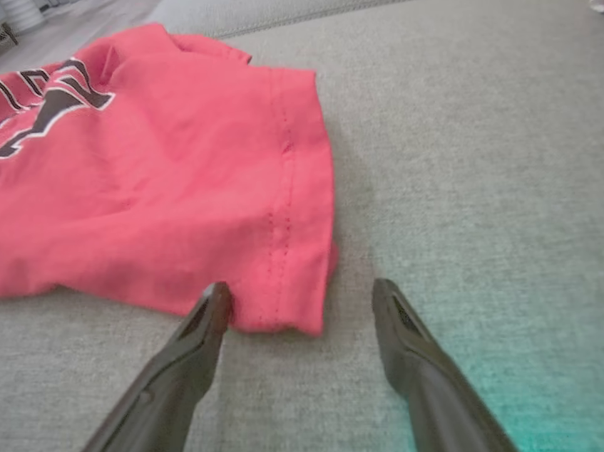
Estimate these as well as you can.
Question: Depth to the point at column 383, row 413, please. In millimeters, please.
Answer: From where the picture was taken, the point at column 383, row 413 is about 82 millimeters away.

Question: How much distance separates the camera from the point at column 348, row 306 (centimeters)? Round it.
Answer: The point at column 348, row 306 is at a depth of 10 centimeters.

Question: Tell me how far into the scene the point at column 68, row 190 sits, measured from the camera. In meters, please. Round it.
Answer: From the viewpoint of this photo, the point at column 68, row 190 is 0.15 meters away.

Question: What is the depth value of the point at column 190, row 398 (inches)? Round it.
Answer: The point at column 190, row 398 appears at a camera distance of 3 inches.

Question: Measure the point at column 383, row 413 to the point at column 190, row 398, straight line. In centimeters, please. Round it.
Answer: The direct distance between the point at column 383, row 413 and the point at column 190, row 398 works out to 5 centimeters.

